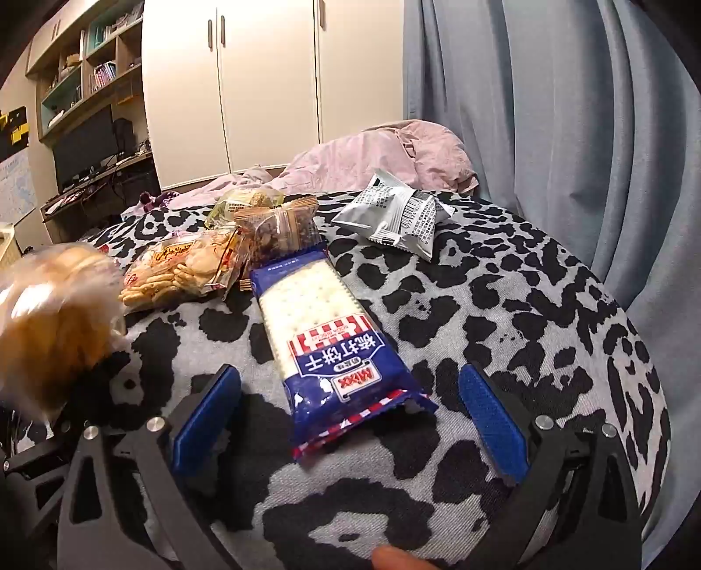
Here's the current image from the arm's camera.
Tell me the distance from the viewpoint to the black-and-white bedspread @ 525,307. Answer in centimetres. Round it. The black-and-white bedspread @ 525,307 is at a depth of 15 centimetres.
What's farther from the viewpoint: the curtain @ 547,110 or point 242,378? Out of the curtain @ 547,110 and point 242,378, the one further from the camera is the curtain @ 547,110.
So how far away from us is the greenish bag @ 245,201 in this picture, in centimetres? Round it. The greenish bag @ 245,201 appears at a camera distance of 21 centimetres.
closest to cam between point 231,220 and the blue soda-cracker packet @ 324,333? Of point 231,220 and the blue soda-cracker packet @ 324,333, the shallower in depth is the blue soda-cracker packet @ 324,333.
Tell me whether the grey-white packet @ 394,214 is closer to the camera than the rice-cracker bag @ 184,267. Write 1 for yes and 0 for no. 0
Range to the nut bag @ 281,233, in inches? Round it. Looking through the camera, the nut bag @ 281,233 is about 7 inches away.
